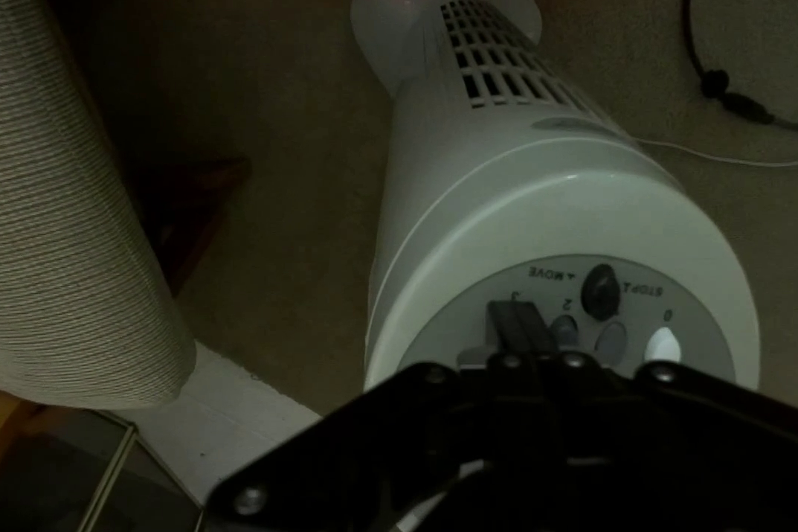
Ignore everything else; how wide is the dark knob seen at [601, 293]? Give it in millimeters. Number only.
13

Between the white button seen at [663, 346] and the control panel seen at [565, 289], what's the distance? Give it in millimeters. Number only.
41

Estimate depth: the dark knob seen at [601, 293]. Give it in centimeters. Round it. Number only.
17

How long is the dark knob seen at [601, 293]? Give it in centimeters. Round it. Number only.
2

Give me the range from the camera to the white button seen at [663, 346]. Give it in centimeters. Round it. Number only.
18

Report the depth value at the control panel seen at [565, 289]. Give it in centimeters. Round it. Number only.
18

